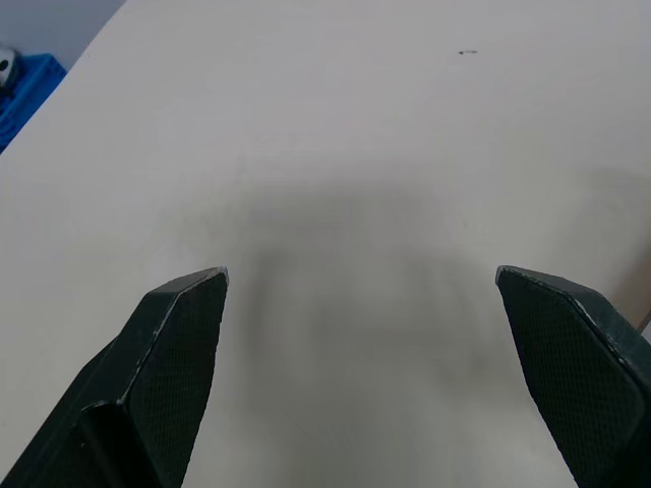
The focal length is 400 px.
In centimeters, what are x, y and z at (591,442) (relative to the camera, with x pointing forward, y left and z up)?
(6.7, -4.5, -3.3)

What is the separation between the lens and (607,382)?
6.2 cm

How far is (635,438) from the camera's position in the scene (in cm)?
5.8

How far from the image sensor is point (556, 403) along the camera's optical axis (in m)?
0.076

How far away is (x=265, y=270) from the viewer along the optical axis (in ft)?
0.505

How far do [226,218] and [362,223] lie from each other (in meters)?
0.060

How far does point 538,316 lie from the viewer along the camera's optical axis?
0.082 metres

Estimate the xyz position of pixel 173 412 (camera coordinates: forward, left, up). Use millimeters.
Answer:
(68, 26, -28)

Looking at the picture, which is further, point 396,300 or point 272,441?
point 396,300

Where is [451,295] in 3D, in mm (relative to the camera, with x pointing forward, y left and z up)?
(133, -42, -16)

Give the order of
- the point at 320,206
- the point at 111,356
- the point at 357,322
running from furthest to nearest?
1. the point at 320,206
2. the point at 357,322
3. the point at 111,356

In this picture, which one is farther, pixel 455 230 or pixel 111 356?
pixel 455 230

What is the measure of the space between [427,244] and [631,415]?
9.2 cm

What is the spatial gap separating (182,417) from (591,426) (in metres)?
0.070

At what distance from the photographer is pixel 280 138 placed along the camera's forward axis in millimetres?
197

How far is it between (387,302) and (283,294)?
37mm

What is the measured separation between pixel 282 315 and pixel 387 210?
58mm

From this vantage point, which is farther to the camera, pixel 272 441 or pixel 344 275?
pixel 344 275

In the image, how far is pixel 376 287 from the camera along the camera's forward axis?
0.141m

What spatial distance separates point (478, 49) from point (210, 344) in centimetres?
20.1

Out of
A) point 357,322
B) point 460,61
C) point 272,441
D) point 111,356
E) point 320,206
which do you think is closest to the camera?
point 111,356

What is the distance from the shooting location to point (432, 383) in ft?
0.384

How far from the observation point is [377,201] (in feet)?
0.532
